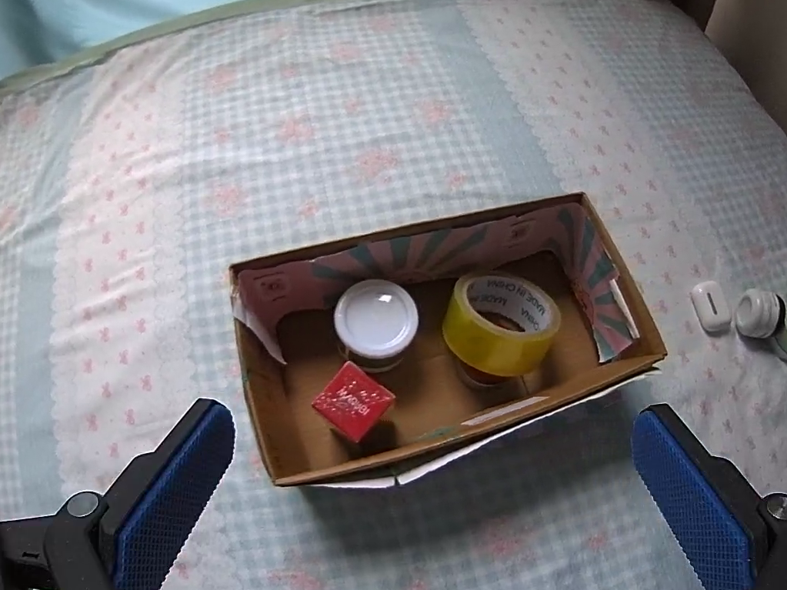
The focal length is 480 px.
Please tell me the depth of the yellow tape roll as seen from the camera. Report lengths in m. about 0.374 m
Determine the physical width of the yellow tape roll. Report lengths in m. about 0.089 m
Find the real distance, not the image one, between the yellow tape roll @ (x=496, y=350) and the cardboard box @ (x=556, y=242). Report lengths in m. about 0.157 m
